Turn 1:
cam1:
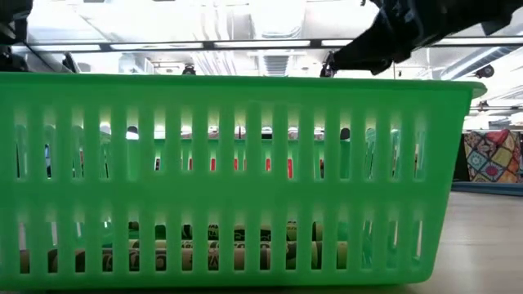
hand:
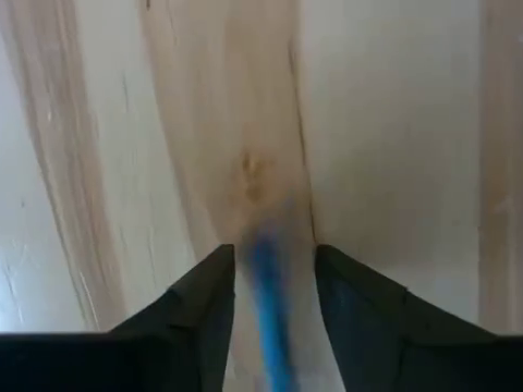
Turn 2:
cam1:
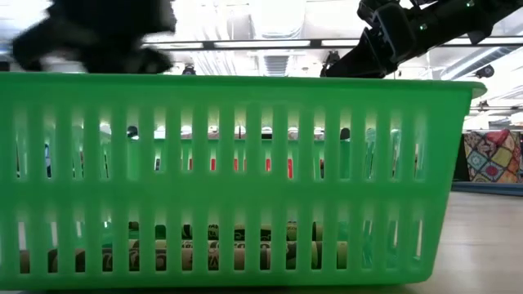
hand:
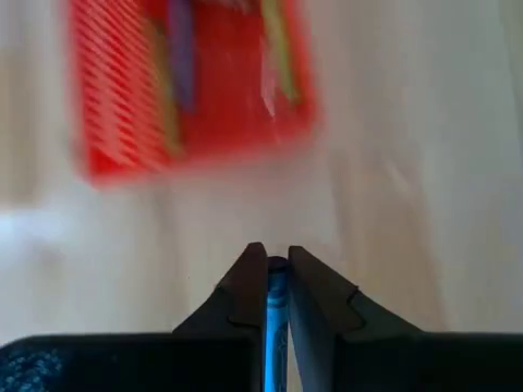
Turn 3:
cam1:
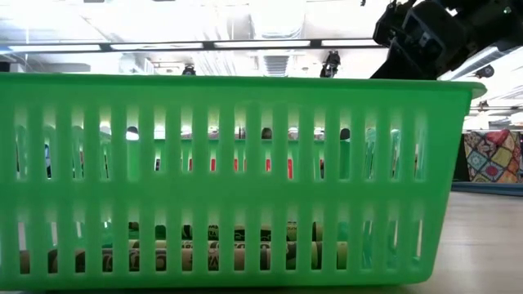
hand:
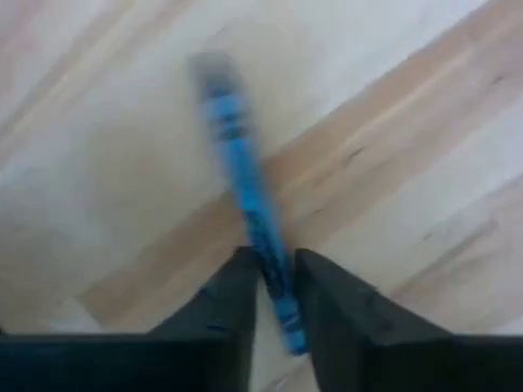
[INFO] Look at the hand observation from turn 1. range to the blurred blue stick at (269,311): 115 mm
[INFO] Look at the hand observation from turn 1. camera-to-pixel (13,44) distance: 99 mm
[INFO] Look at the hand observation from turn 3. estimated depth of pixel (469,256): 108 mm
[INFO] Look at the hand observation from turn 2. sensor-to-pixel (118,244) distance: 215 mm
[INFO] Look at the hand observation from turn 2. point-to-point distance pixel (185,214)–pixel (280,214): 56 mm
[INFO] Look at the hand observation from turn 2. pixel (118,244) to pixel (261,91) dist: 126 mm
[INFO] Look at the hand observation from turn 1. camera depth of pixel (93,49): 97 mm
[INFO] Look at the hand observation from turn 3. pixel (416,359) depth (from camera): 46 mm
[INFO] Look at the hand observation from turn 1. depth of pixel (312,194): 103 mm
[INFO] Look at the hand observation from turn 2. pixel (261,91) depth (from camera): 194 mm
